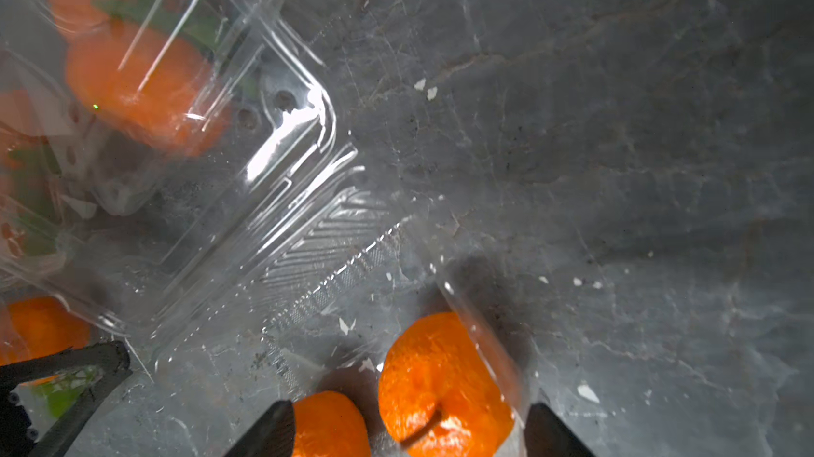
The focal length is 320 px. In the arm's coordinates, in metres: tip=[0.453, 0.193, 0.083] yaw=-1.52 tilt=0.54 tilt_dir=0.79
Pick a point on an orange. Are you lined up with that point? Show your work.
Orange: pixel (434, 378)
Where the gripper would land: (449, 363)
Error right in the picture ≈ -0.005 m
Error up in the picture ≈ -0.006 m
Picture right, in the arm's axes = (cos(yaw), sin(yaw)) = (cos(-1.52), sin(-1.52)) = (0.051, -0.999)
Picture up, in the arm's axes = (-sin(yaw), cos(yaw)) = (0.999, 0.051)
Move = error right × picture right + error up × picture up = -0.005 × (0.051, -0.999) + (-0.006) × (0.999, 0.051) = (-0.006, 0.005) m
Goal = tip + move = (0.453, 0.193) + (-0.006, 0.005) = (0.447, 0.198) m
Length of the move = √((-0.006)² + 0.005²) = 0.008 m
Lined up (within 0.02 m)? 0.008 < 0.02, so yes
